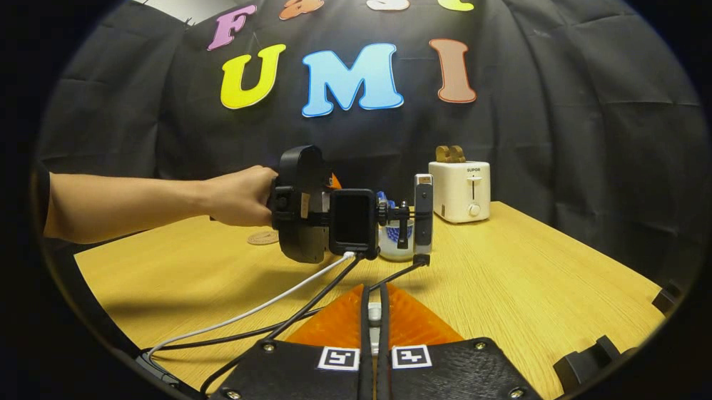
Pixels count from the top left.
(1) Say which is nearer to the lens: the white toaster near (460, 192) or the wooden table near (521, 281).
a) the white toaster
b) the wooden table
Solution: b)
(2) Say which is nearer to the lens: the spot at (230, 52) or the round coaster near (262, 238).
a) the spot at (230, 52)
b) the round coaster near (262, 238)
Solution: b)
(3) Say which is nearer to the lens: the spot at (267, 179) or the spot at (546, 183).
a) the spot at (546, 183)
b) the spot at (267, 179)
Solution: b)
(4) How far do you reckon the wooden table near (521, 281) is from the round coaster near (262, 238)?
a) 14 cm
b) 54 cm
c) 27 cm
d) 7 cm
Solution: b)
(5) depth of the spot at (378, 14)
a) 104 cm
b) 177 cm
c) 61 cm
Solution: c)
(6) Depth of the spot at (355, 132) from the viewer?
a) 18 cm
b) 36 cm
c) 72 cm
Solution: c)
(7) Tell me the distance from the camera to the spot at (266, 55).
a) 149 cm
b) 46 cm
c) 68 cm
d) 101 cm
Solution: c)
